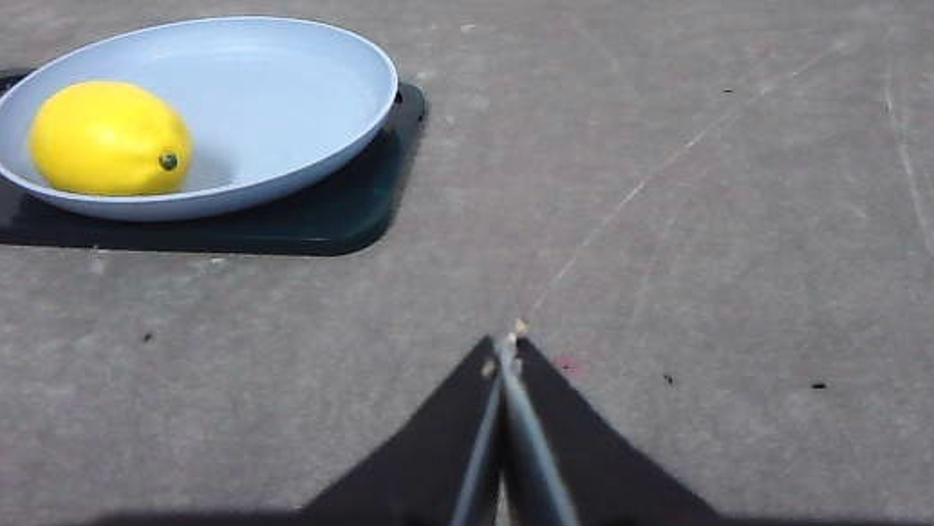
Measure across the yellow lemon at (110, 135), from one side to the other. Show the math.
True size ≈ 5.1 cm
Edges: (106, 194), (114, 82)
Apparent size = √((114 − 106)² + (194 − 82)²) = 112 px
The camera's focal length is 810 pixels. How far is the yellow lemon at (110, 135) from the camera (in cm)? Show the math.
Distance from the camera = focal length × true size ÷ apparent size = 810 × 5.1 ÷ 112 = 36.9 cm
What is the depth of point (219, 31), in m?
0.49
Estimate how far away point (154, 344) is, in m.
0.31
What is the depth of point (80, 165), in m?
0.34
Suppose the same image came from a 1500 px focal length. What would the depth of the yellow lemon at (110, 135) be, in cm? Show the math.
Distance from the camera = focal length × true size ÷ apparent size = 1500 × 5.1 ÷ 112 = 68.3 cm
